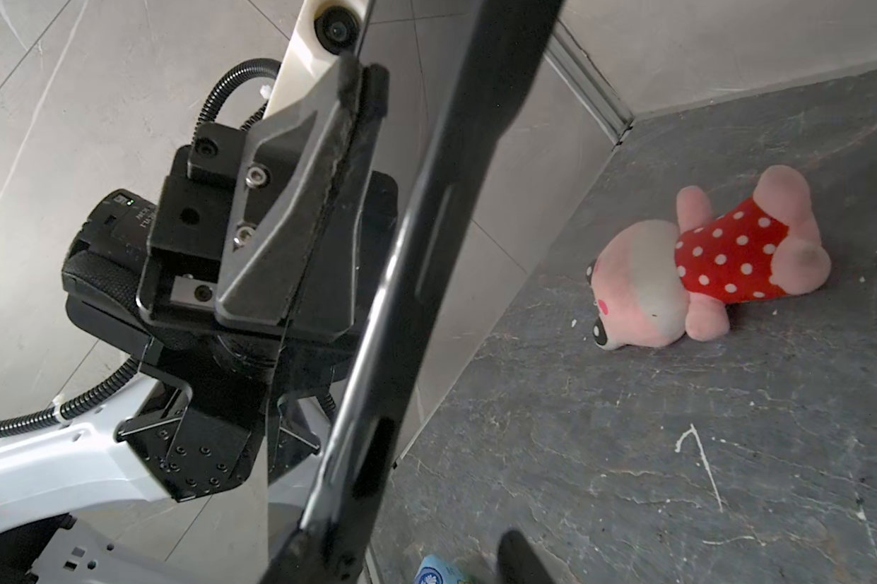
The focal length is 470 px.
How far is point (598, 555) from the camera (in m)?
0.385
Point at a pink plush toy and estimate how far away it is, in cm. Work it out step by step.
Pixel: (664, 276)
Opposite edges: (680, 191), (722, 335)
Span in the image = sqrt((722 - 680)**2 + (335 - 191)**2) = 150 px
Real span ~ 12.7 cm
Distance = focal length * real span / span in the image = 470 * 12.7 / 150 = 39.8 cm
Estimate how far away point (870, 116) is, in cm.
42.7
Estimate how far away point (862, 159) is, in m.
0.410
